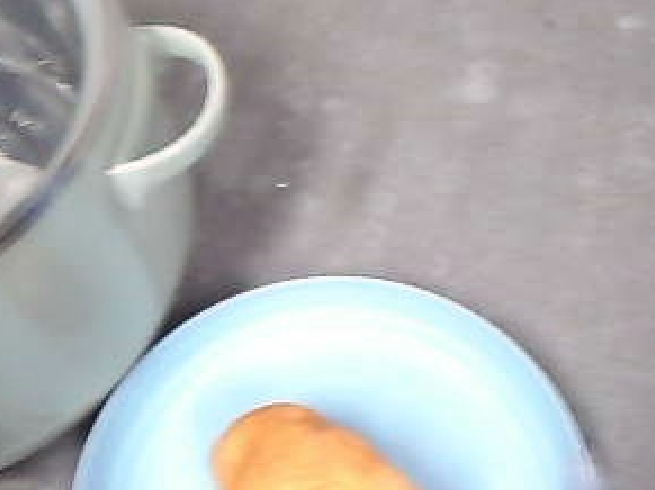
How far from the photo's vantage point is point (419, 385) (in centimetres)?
42.5

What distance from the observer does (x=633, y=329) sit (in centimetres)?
43.9

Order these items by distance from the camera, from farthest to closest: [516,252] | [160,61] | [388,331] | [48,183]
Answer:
1. [516,252]
2. [388,331]
3. [160,61]
4. [48,183]

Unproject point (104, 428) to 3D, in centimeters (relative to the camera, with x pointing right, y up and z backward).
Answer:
(-9.1, -7.5, -40.9)

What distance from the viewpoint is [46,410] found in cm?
39.0

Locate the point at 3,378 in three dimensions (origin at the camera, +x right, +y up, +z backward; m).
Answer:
(-0.117, -0.048, -0.361)

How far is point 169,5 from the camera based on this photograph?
1.878 feet

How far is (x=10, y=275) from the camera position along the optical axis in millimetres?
336

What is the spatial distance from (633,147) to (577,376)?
12.6cm

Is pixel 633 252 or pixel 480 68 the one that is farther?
pixel 480 68

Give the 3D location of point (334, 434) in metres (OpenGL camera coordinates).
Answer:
(0.003, -0.070, -0.366)

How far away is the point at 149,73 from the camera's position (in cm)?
38.3

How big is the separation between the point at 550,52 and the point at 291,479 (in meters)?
0.281

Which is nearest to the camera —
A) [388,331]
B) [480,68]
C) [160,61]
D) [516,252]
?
[160,61]

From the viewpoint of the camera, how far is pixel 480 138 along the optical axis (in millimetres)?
502

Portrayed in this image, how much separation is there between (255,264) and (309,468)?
0.464 feet

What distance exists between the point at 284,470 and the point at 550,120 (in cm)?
24.0

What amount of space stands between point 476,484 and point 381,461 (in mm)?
60

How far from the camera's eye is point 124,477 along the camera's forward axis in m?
0.409

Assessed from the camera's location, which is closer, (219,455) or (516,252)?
(219,455)

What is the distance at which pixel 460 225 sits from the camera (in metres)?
0.476

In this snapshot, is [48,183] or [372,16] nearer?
[48,183]

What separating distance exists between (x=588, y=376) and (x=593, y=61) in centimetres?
17.6
